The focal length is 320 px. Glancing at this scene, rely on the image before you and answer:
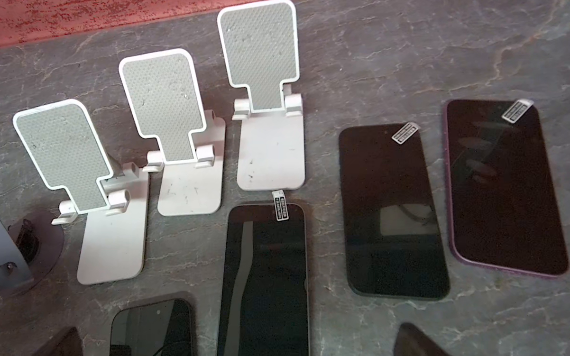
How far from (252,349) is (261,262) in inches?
2.43

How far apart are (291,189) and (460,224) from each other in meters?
0.14

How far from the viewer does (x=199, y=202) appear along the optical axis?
0.31 m

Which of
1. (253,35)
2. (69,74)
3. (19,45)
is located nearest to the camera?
(253,35)

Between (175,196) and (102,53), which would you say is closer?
(175,196)

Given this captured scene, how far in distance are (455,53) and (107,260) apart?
41.2 centimetres

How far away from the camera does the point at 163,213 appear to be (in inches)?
12.07

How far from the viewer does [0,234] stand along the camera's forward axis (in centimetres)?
24.3

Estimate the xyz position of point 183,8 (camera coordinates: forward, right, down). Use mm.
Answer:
(482, -163, -255)

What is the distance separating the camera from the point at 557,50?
1.191 feet

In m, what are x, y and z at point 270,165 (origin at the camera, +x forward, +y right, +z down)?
(0.320, -0.017, -0.013)

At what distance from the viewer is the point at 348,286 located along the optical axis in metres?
0.27

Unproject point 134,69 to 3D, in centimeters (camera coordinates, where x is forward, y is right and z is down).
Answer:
(24.8, -12.6, -8.5)

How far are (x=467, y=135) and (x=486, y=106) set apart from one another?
0.116 ft

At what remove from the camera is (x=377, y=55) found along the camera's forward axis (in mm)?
384

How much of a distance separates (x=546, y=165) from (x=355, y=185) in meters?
0.15

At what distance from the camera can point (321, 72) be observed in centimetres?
38.1

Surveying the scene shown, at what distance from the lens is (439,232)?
0.914 feet

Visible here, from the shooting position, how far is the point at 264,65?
0.935 feet

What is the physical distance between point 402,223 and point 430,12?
263 millimetres

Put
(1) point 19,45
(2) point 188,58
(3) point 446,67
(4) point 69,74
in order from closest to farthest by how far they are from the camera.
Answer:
(2) point 188,58 < (3) point 446,67 < (4) point 69,74 < (1) point 19,45

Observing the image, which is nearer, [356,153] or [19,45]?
[356,153]

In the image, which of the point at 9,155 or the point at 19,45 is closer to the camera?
the point at 9,155
